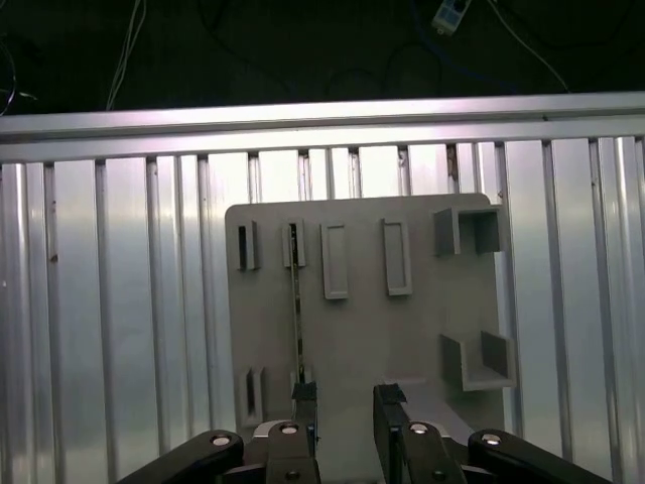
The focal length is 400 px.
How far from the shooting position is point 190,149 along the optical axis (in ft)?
1.024

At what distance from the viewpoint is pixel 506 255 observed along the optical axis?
0.320 meters

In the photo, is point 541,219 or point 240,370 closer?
point 240,370

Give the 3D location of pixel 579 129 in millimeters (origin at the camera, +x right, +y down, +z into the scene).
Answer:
(212, -97, 325)

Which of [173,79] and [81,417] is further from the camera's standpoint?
[173,79]

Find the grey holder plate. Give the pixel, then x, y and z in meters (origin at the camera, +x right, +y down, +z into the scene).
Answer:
[404,334], at (0.063, 0.067, 0.306)

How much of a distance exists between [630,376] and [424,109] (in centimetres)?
27.4

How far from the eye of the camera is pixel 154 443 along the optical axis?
0.999ft

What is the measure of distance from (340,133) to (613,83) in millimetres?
1310

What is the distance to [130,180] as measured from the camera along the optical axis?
311 millimetres

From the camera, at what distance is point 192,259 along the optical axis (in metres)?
0.311

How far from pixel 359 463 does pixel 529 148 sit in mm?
285

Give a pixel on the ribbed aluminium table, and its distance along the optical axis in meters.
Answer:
(100, 304), 0.307 meters

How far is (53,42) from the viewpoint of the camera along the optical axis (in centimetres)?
115.1

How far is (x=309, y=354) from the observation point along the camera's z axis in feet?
0.997

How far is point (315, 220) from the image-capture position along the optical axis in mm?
306

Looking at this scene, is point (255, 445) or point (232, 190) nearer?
point (255, 445)

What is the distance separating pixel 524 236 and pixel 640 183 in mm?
112

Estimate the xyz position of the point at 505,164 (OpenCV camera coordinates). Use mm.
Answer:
(149, -67, 324)
